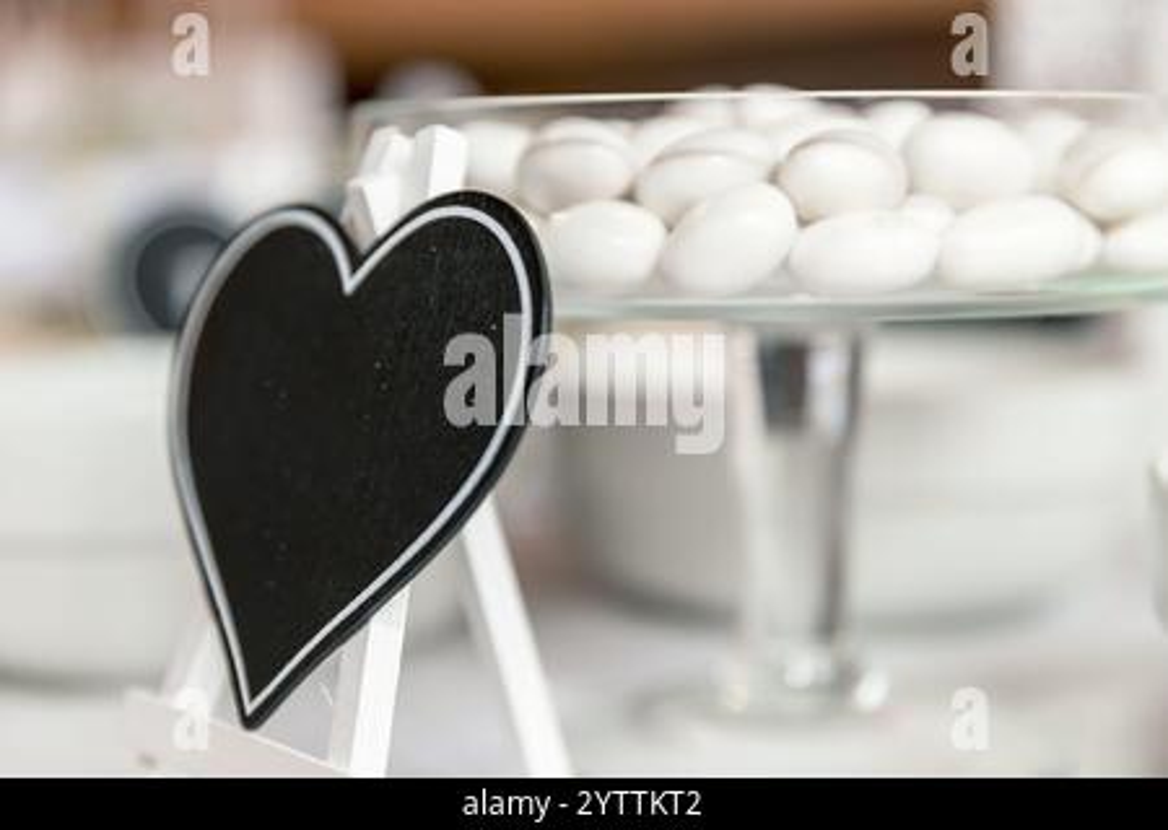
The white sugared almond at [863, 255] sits 17 inches from the camera.
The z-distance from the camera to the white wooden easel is 16 inches.
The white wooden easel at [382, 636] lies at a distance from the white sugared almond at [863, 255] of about 4 inches.
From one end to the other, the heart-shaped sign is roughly 4 inches.
